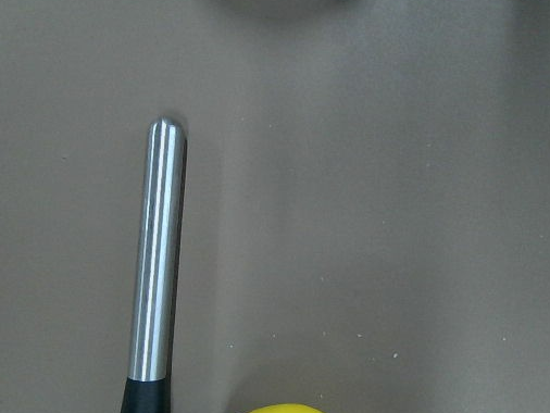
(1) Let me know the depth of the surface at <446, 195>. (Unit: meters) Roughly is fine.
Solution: Around 0.31 meters.
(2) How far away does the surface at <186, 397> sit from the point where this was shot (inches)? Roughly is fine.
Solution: Around 13 inches.
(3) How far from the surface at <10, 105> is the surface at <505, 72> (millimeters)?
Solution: Around 349 millimeters.
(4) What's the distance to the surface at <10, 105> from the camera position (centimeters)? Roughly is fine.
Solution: Around 39 centimeters.
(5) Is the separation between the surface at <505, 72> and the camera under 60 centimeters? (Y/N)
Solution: Y.
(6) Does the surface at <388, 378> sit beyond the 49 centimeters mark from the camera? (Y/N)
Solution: N.
